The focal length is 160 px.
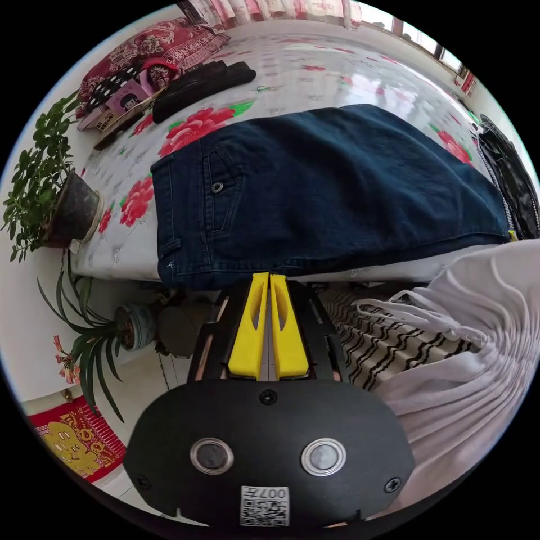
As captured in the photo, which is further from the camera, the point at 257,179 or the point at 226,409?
the point at 257,179

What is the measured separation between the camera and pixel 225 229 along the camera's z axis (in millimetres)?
210

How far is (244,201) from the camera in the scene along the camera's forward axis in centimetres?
20.5

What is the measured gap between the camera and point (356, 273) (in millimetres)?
231

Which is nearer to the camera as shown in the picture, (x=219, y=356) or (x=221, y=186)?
(x=219, y=356)

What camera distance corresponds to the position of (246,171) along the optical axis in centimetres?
20.6

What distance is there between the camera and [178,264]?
0.219 m

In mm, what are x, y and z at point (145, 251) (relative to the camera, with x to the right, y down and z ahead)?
(-260, -47, 264)

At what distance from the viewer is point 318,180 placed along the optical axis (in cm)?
19.4

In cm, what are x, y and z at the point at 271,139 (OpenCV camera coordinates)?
(0.1, -22.2, 20.4)

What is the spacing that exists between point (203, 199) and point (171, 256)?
10.2 centimetres

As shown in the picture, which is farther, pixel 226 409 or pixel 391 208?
pixel 391 208

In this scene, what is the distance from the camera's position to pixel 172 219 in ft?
0.720

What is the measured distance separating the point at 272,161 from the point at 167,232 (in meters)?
0.200

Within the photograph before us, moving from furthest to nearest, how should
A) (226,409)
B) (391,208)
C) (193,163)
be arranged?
1. (193,163)
2. (391,208)
3. (226,409)

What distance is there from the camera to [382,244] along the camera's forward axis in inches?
7.39

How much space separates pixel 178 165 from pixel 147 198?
0.425 ft

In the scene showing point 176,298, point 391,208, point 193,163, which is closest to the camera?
point 391,208

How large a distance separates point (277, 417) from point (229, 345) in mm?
39

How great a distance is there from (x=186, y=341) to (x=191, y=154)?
0.880 meters

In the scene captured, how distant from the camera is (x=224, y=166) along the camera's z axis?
209 millimetres

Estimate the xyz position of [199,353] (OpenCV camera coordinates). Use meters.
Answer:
(-0.034, 0.037, 0.065)

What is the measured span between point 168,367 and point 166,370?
0.078 meters
